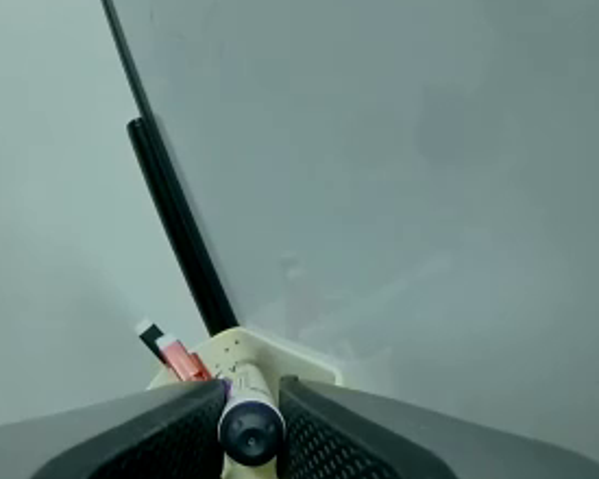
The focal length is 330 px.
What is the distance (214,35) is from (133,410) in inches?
4.88

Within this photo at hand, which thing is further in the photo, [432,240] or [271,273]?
[271,273]

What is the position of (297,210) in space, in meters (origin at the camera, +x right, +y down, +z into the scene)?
(-0.001, -0.010, 0.107)

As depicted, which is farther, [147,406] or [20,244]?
[20,244]

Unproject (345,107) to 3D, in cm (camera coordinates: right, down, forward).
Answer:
(1.1, -3.1, 7.4)

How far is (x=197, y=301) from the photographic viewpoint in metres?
0.236

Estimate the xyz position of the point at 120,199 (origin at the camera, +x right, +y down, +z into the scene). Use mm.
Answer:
(-136, -30, 227)

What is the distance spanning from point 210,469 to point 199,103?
5.59 inches

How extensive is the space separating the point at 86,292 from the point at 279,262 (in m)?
0.193

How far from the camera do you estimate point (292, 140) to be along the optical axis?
0.094 metres

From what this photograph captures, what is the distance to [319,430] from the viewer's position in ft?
0.274

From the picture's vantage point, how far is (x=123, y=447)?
0.197 feet

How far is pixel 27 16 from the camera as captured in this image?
19.6 centimetres

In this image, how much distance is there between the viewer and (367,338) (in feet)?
0.344

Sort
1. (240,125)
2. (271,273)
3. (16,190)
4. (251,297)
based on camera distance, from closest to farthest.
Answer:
1. (240,125)
2. (271,273)
3. (251,297)
4. (16,190)

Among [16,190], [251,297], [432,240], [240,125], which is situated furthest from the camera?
[16,190]

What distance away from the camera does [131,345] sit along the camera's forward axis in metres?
0.237

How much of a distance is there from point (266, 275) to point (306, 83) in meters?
0.090

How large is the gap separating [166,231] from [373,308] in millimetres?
180

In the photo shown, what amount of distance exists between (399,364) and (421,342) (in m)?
0.015

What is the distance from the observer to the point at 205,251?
21.2 centimetres

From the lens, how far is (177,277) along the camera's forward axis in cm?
23.7

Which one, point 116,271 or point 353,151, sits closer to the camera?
point 353,151
